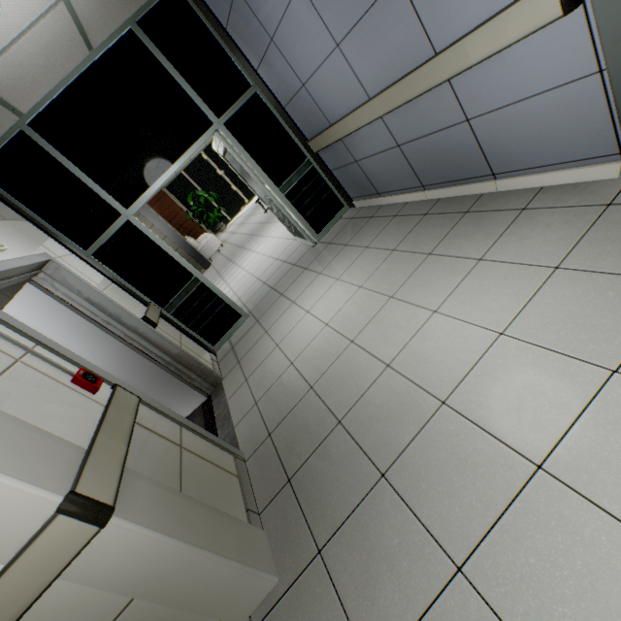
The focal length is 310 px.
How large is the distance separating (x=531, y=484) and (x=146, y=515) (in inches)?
62.6

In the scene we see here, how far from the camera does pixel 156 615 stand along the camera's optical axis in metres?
1.44

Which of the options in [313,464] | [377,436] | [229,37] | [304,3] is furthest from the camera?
[229,37]

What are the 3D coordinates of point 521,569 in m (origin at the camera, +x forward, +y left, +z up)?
(1.08, -0.73, -0.90)

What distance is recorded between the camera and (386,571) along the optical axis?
4.40 feet

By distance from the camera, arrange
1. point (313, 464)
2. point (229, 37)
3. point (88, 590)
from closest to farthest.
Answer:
point (88, 590) < point (313, 464) < point (229, 37)

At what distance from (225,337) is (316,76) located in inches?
133

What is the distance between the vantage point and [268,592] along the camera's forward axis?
5.35 feet

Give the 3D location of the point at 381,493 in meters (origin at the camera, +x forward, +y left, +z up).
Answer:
(1.58, -0.36, -0.93)

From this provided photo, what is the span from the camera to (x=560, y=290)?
5.41 ft

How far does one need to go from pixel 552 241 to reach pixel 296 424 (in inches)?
82.3

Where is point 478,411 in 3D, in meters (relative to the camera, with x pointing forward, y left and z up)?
(1.52, -0.82, -0.50)

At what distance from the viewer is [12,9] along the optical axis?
225cm

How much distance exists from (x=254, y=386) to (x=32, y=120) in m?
3.66

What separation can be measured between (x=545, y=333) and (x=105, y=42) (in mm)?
4852

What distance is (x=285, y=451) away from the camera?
224cm

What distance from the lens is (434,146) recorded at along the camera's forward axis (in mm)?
2711

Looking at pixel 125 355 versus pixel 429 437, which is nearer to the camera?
pixel 429 437

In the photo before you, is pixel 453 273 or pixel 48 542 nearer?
pixel 48 542

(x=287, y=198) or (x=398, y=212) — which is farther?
(x=287, y=198)

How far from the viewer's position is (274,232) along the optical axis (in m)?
7.43

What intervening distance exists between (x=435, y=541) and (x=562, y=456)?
2.01 ft

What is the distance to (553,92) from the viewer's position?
5.85 ft
